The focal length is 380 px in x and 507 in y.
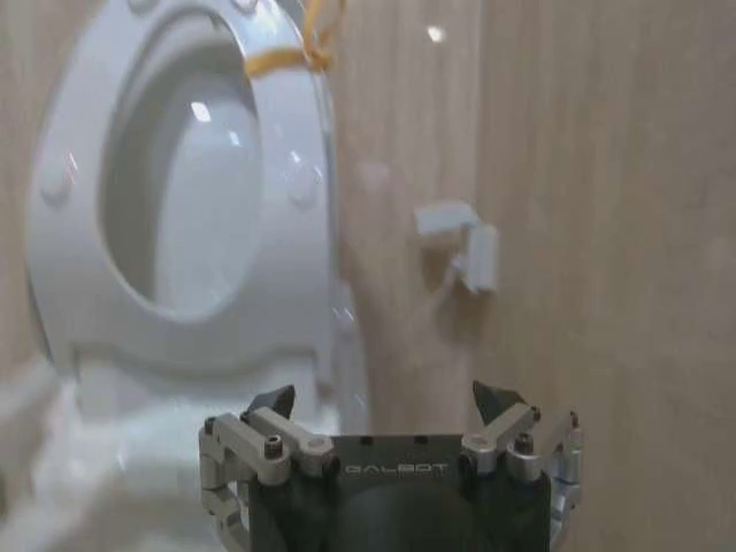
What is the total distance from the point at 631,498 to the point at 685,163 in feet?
0.785

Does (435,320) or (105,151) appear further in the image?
(435,320)

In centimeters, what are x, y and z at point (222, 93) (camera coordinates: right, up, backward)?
(-21.6, 20.5, -53.6)

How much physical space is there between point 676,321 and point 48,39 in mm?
1048

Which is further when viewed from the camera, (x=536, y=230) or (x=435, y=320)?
(x=435, y=320)

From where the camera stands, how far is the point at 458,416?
2.520 ft

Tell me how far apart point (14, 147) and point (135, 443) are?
585mm

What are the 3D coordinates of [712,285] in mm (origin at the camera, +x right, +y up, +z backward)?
(262, -3, -280)

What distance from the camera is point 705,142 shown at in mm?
288

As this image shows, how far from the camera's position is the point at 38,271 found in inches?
16.57

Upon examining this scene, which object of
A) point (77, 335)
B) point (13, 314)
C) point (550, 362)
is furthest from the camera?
point (13, 314)

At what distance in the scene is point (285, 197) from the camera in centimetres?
43.9

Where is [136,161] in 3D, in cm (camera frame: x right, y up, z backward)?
(-31.6, 12.1, -49.6)

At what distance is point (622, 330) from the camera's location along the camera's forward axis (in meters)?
0.375

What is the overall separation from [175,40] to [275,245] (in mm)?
268

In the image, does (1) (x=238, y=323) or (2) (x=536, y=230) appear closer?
(1) (x=238, y=323)

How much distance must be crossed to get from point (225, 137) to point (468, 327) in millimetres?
523

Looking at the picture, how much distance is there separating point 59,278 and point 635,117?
2.087 ft

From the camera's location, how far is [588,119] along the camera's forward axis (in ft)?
1.439

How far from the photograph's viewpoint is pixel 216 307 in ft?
1.415

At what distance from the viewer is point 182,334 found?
1.451 ft

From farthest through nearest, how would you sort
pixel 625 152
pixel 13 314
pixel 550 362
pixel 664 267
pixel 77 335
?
pixel 13 314, pixel 550 362, pixel 77 335, pixel 625 152, pixel 664 267

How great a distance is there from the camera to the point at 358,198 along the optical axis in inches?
29.72
